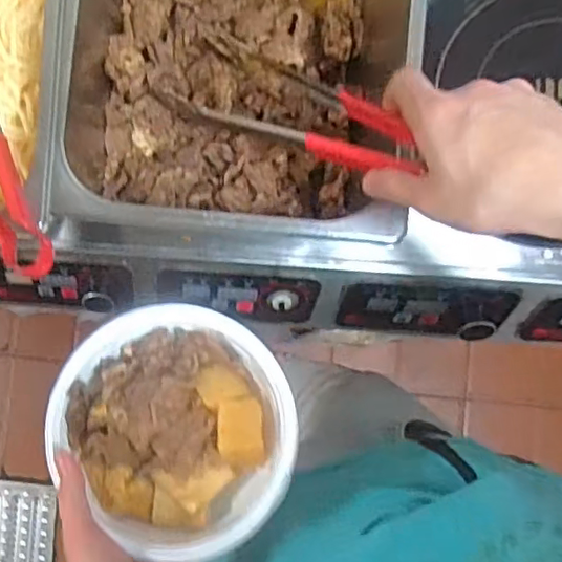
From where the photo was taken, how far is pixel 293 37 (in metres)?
0.603

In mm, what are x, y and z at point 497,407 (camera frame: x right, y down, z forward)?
(464, 297, 1530)

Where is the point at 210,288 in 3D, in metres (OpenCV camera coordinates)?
(-0.076, 0.010, 0.612)

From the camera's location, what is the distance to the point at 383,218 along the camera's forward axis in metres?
0.460

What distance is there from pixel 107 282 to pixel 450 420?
1.106 metres

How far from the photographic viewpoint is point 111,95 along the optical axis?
1.830 ft

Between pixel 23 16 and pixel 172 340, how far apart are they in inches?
12.06

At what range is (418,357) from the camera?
4.906ft

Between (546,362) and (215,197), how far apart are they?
3.901 ft

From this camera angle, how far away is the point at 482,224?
359mm

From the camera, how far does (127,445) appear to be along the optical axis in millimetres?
424

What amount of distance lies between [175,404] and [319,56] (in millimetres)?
353

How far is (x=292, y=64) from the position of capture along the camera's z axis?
59.6 centimetres

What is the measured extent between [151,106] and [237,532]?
37.5cm

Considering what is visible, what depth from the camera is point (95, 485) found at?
0.411 metres

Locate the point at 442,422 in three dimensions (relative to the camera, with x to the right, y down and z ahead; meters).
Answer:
(0.347, 0.332, 1.516)

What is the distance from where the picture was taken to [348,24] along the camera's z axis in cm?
60.7
